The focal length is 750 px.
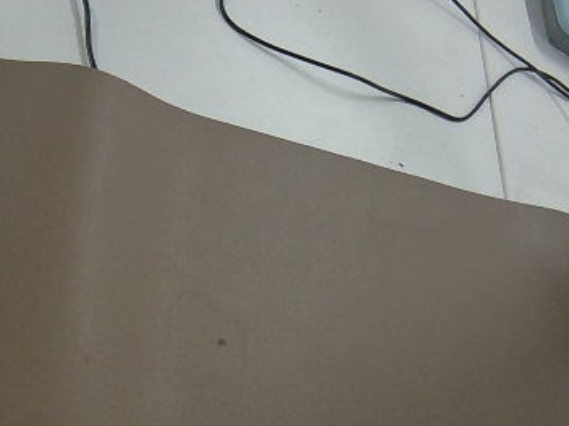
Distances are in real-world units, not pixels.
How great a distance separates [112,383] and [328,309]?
0.11 m

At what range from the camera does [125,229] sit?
1.066 feet

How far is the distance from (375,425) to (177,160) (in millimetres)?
153

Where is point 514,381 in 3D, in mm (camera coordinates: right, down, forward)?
(118, 87, 390)

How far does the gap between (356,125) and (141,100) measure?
0.25 m

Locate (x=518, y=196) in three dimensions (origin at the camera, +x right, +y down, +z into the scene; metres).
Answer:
(0.188, -0.013, 0.623)

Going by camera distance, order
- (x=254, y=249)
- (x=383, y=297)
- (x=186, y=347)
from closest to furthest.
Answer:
(x=186, y=347) < (x=254, y=249) < (x=383, y=297)

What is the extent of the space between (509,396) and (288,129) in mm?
247

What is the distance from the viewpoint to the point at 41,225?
30.7cm

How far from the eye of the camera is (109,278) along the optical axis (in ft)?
1.02

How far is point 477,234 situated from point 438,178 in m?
0.17

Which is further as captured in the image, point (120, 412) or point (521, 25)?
point (521, 25)

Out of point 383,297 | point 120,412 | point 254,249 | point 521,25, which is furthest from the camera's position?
point 521,25

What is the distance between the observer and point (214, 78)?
1.747 ft

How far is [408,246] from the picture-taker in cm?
39.8

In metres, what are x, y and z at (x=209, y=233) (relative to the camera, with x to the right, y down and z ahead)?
(-0.035, 0.009, 0.345)

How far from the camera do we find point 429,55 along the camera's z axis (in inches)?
25.68

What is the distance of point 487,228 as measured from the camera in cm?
43.2

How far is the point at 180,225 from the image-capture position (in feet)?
1.11

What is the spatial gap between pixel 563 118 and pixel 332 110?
249 mm

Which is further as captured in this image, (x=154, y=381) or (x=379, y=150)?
(x=379, y=150)

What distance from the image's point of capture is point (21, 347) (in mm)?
281

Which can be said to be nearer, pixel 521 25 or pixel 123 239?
pixel 123 239
